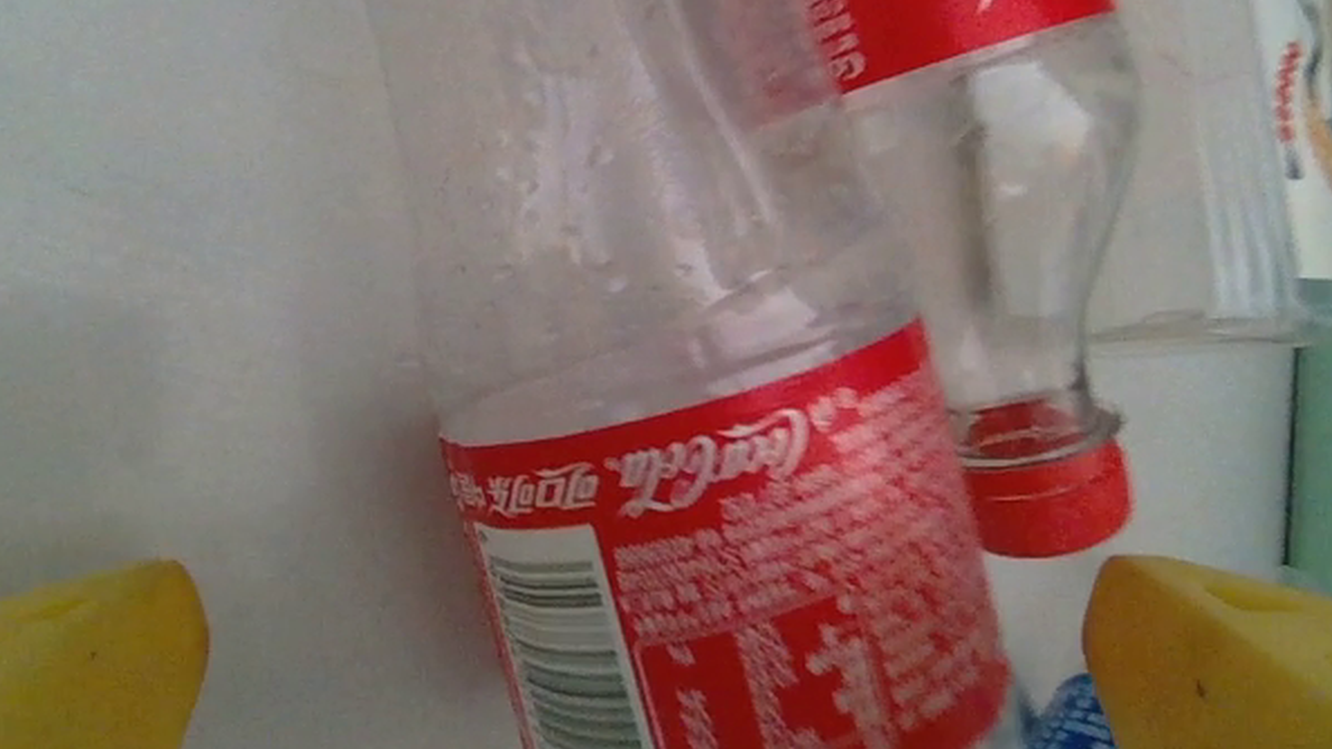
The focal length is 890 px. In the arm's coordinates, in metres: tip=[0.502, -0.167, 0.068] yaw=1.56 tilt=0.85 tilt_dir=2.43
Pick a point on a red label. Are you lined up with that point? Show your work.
Red label: pixel (743, 608)
Where the gripper would land if lowered vertically: (641, 605)
Gap right in the picture ≈ 0.005 m
Gap up in the picture ≈ 0.001 m
Picture right, in the arm's axes = (cos(yaw), sin(yaw)) = (cos(1.56), sin(1.56)) = (0.011, 1.000)
Picture up, in the arm's axes = (-sin(yaw), cos(yaw)) = (-1.000, 0.011)
Move = gap right * picture right + gap up * picture up = 0.005 * (0.011, 1.000) + 0.001 * (-1.000, 0.011) = (-0.001, 0.005) m
Goal = tip + move = (0.502, -0.167) + (-0.001, 0.005) = (0.501, -0.162) m
Length of the move = sqrt((-0.001)^2 + 0.005^2) = 0.005 m
Lined up (within 0.02 m)? 0.005 < 0.02, so yes
